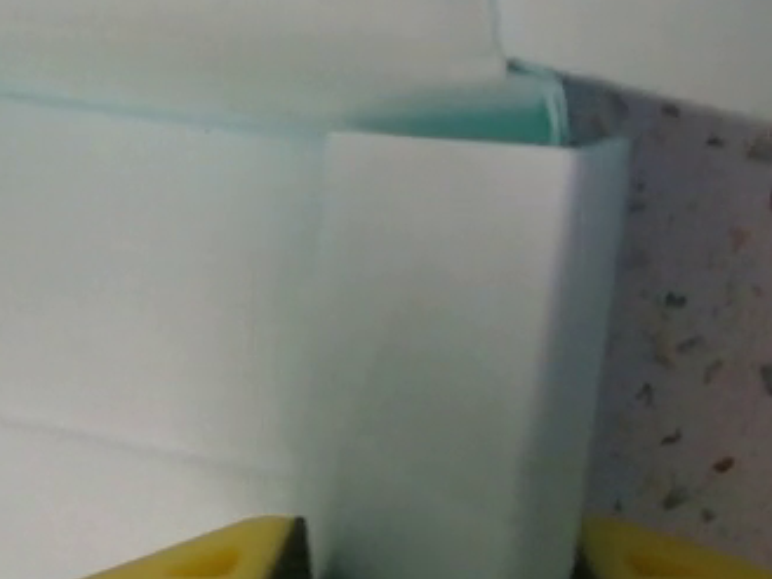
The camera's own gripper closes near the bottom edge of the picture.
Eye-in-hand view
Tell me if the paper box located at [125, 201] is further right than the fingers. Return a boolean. false
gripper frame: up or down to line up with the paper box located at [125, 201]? up
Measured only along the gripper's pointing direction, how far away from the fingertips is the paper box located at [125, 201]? about 34 mm
